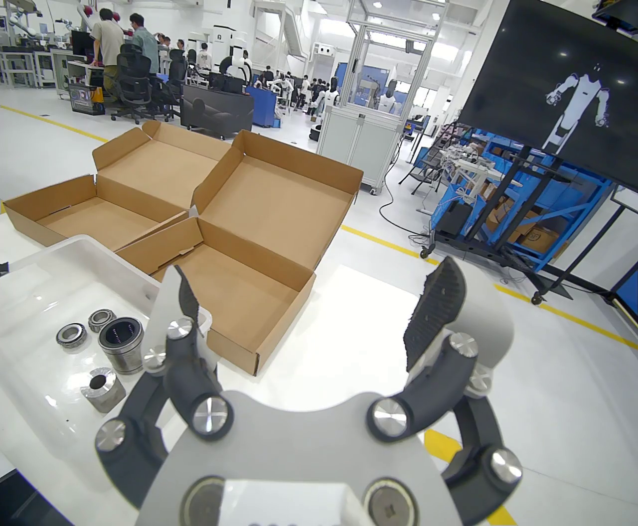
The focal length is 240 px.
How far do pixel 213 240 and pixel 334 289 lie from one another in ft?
0.984

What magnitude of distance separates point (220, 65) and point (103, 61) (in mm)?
1489

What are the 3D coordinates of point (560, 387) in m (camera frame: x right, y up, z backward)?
(1.347, -0.732, -1.153)

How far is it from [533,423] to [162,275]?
1576mm

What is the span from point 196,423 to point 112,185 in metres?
0.762

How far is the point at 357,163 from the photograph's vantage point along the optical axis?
293.5cm

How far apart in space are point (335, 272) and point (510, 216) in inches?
89.29

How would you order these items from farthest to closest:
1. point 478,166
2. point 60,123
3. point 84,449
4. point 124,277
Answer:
1. point 60,123
2. point 478,166
3. point 124,277
4. point 84,449

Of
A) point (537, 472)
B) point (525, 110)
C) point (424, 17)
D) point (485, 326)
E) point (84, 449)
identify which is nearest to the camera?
point (485, 326)

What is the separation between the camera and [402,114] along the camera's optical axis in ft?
8.265

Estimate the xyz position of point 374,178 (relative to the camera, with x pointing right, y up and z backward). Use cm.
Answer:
(75.5, 92.7, -294.2)

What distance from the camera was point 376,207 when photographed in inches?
104.09

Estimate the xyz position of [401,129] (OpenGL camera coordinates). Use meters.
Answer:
(0.977, 1.356, -2.563)

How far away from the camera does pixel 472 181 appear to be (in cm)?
203.2

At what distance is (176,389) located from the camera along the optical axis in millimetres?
68

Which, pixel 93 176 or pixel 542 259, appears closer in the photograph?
pixel 93 176

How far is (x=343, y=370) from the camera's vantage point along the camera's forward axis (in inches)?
15.44

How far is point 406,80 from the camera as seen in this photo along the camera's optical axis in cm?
257.2

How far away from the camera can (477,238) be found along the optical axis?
7.259ft

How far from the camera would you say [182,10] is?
472.9 cm

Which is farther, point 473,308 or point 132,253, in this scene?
point 132,253

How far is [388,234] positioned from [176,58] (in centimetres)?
383.2

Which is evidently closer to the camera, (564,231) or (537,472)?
(537,472)
